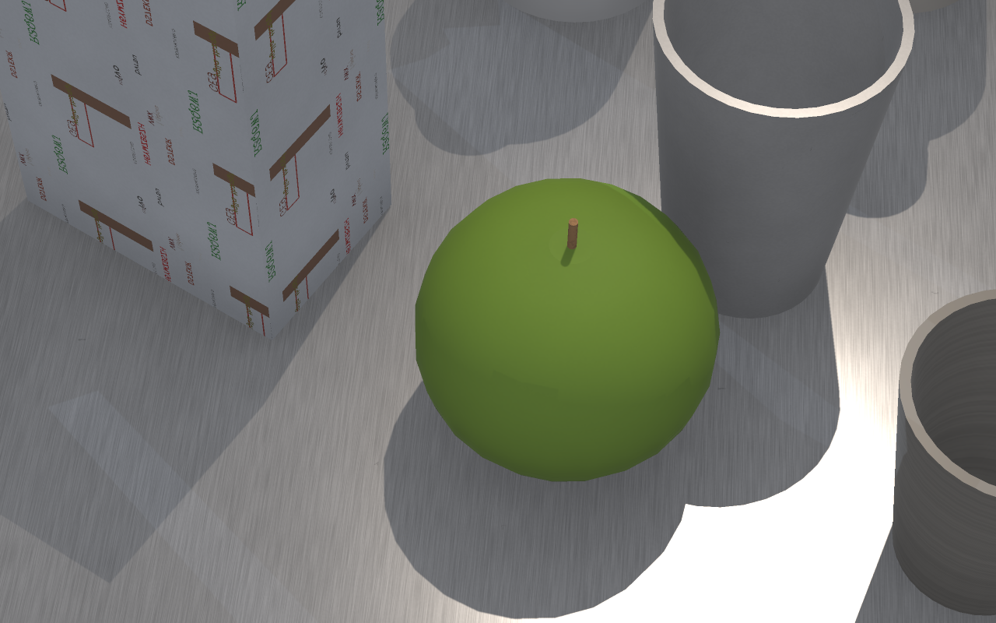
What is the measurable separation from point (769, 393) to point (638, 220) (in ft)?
0.279

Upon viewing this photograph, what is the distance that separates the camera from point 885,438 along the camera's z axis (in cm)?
66.6

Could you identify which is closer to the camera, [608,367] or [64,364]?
[608,367]

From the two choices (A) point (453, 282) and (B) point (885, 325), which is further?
(B) point (885, 325)

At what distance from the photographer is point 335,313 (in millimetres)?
689

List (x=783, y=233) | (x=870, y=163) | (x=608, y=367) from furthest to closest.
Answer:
(x=870, y=163) > (x=783, y=233) > (x=608, y=367)

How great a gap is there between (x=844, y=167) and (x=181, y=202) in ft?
0.610

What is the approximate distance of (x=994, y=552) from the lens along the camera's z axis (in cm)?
59.4

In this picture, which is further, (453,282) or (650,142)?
(650,142)

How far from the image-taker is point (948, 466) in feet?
1.875

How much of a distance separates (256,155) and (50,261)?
0.372ft

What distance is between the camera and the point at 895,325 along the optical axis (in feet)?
2.261

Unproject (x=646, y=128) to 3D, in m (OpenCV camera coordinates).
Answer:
(0.047, -0.058, 0.732)

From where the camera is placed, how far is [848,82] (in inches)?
25.97

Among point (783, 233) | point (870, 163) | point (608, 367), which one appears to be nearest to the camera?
point (608, 367)

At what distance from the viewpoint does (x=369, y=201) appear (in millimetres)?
696

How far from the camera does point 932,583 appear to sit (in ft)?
2.058

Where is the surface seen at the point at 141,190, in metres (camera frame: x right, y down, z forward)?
(-0.103, -0.035, 0.662)

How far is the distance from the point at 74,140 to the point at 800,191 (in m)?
0.208

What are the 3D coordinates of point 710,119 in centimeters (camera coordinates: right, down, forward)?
(5.6, -5.1, 61.0)

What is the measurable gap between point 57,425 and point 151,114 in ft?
0.327

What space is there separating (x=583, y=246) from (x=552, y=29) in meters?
0.167

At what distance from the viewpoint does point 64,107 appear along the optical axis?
2.143 feet
